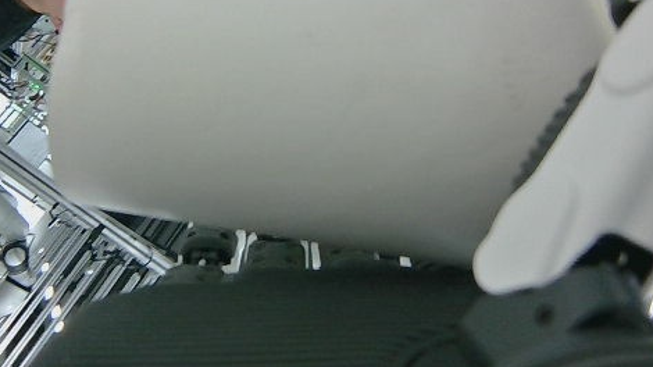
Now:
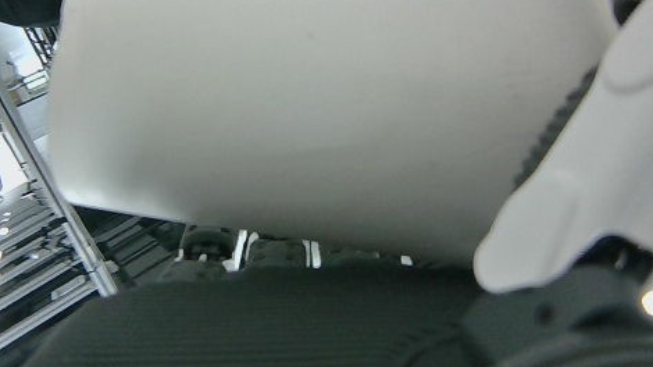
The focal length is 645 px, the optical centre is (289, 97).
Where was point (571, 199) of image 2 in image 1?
moved
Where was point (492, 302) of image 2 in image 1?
on the gripper
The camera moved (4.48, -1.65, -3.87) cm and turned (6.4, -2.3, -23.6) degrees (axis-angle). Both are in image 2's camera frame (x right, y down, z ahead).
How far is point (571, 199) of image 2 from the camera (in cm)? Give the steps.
Same point in image 1: it moved, so can't triangulate
Depth ≈ 8.3 cm
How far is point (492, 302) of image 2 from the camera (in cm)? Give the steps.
Same point in image 1: it moves with the camera, so can't triangulate
Depth ≈ 8.3 cm
